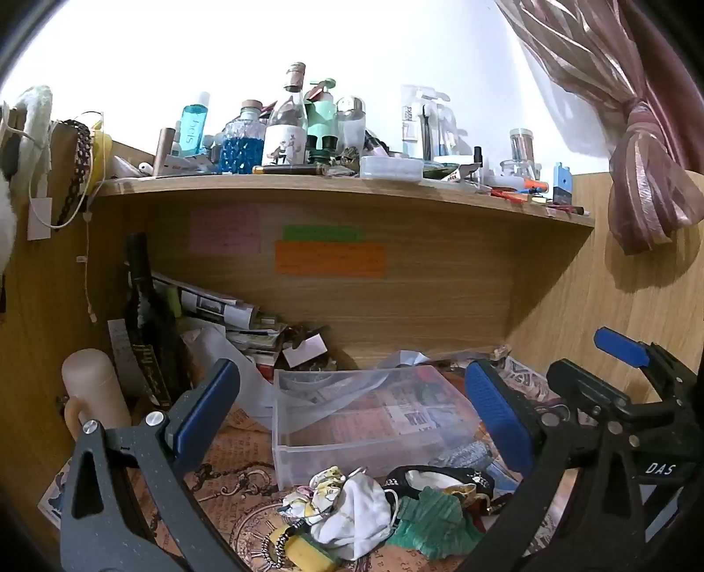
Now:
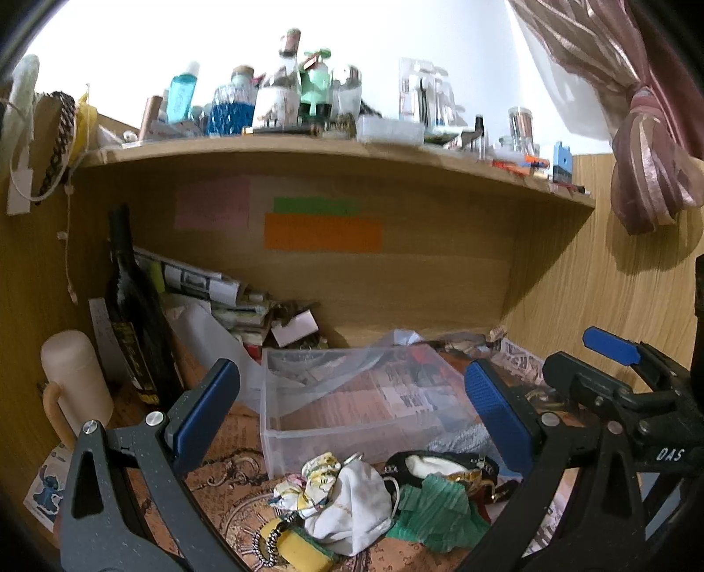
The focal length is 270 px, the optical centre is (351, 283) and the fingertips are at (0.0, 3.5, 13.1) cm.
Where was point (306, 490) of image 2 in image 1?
[313, 499]
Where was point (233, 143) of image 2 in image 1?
[245, 181]
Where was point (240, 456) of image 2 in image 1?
[252, 469]
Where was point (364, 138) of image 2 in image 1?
[367, 176]
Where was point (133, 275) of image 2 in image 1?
[151, 300]
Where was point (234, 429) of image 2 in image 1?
[246, 444]
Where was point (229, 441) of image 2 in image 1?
[242, 454]
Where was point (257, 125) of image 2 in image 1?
[267, 163]
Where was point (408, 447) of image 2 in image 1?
[409, 462]
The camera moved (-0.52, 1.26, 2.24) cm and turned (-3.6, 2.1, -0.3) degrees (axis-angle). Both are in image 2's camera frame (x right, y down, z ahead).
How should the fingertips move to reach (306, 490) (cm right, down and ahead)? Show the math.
Same point in image 1: (313, 499)
Lens distortion: too large to triangulate
Estimated depth ~ 17.9 cm
Right of the camera ~ -3.9 cm
Down from the camera ~ 17.7 cm
Offset = (right, down, depth) - fingertips = (-3.9, 17.7, 17.9) - (0.0, 3.5, 13.1) = (-3.9, 14.2, 4.8) cm
Would closing now pinch that exact spot? no
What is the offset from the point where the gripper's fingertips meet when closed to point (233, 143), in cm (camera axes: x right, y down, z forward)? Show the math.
Same point in image 1: (245, 181)
Lens distortion: too large to triangulate
Estimated depth ~ 21.1 cm
Right of the camera ~ -11.0 cm
Down from the camera ~ -13.2 cm
Offset = (right, down, depth) - fingertips = (-11.0, -13.2, 21.1) - (0.0, 3.5, 13.1) = (-11.0, -16.7, 8.0) cm
Would closing now pinch that exact spot? no
